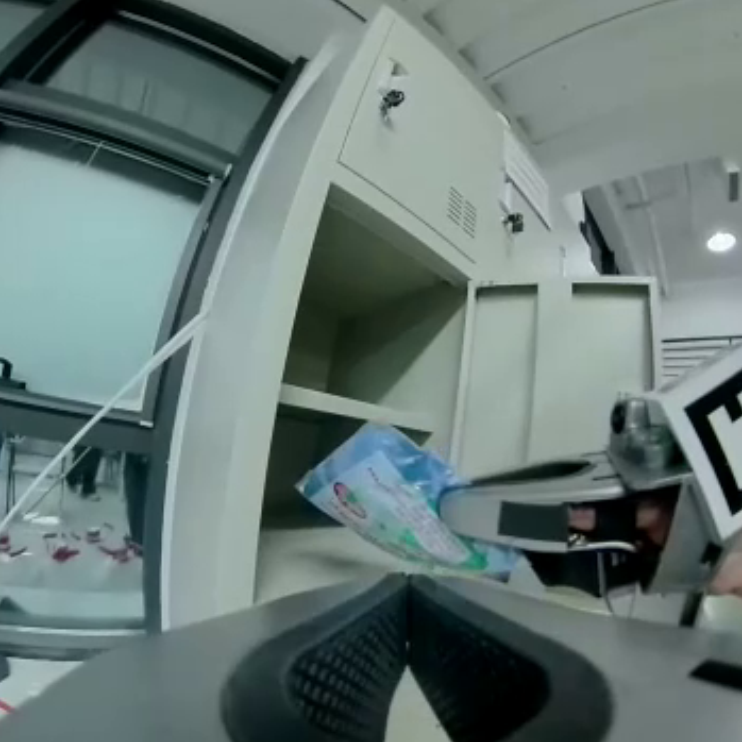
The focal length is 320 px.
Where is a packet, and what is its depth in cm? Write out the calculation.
Location: (385, 496)
Edge pixels: (332, 451), (510, 570)
Span in the image = √((510 − 332)² + (570 − 451)²) = 214 px
Actual span ≈ 13.6 cm
Depth = focal length × actual span / span in the image = 320 × 13.6 / 214 = 20.3 cm
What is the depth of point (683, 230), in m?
3.738
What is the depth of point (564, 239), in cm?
75.8
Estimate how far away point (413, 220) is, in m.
0.368
